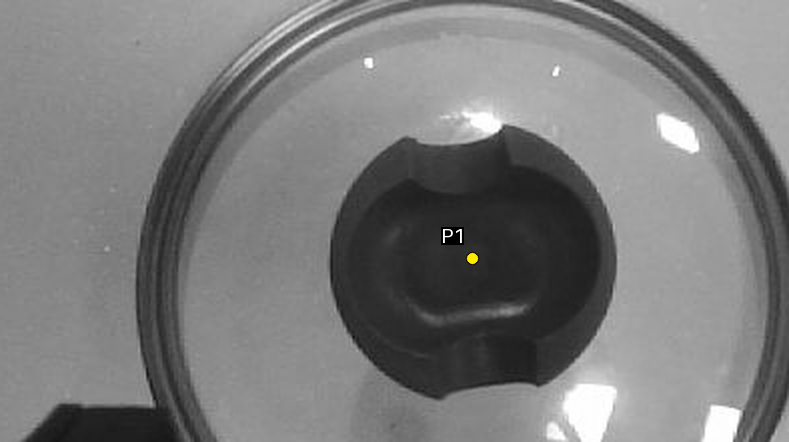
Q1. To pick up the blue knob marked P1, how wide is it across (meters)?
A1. ~0.06 meters

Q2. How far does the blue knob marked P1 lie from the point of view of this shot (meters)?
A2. ~0.21 meters

